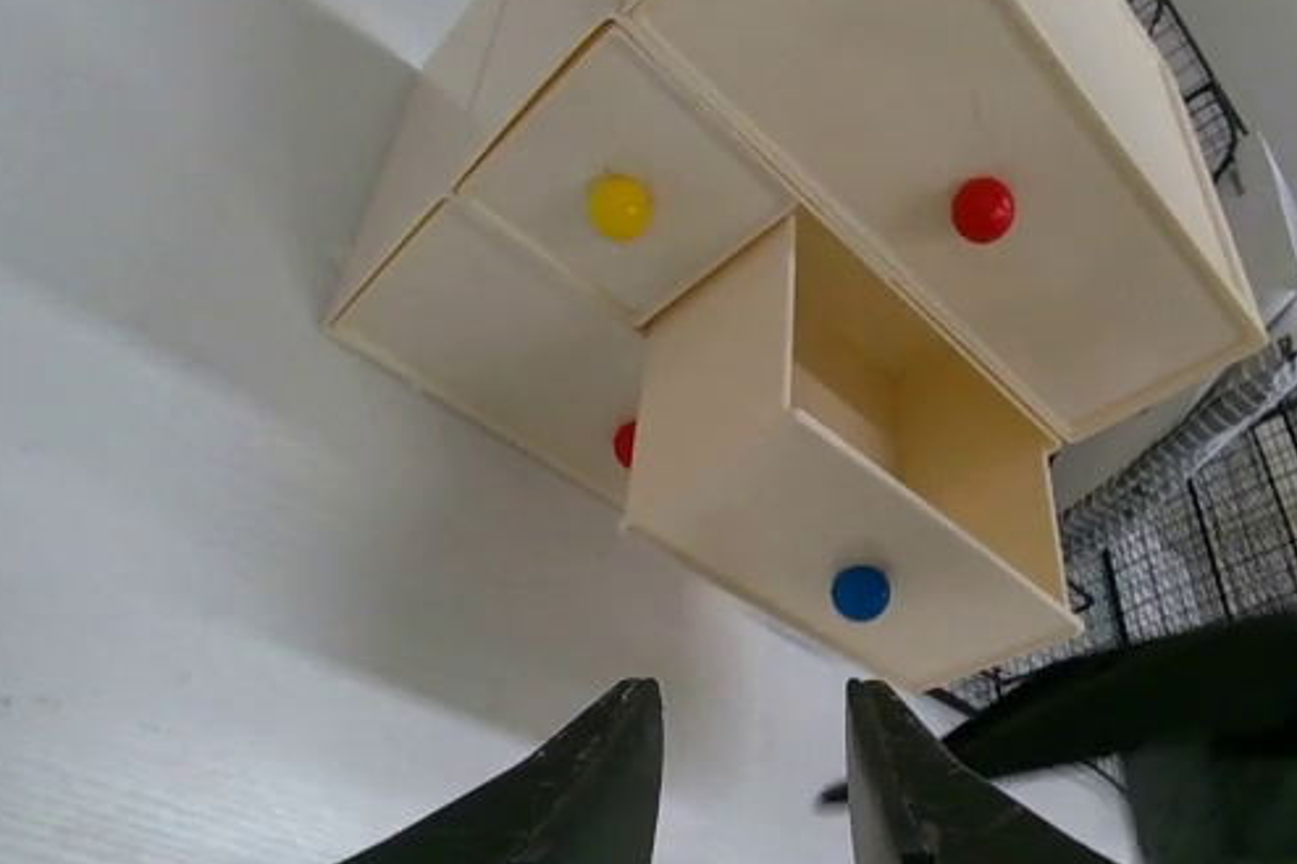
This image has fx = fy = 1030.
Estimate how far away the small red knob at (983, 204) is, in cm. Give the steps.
Actual span: about 1.9 cm
Opposite edges: (983, 177), (983, 242)
Apparent span = 242 - 177 = 65 px
Depth = focal length * actual span / apparent span = 1030 * 1.9 / 65 = 30.1 cm
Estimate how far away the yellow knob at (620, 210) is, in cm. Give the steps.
Actual span: about 1.9 cm
Opposite edges: (620, 174), (620, 240)
Apparent span = 240 - 174 = 66 px
Depth = focal length * actual span / apparent span = 1030 * 1.9 / 66 = 29.7 cm
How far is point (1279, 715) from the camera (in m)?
0.189
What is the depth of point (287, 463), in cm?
32.7
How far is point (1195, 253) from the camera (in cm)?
32.5
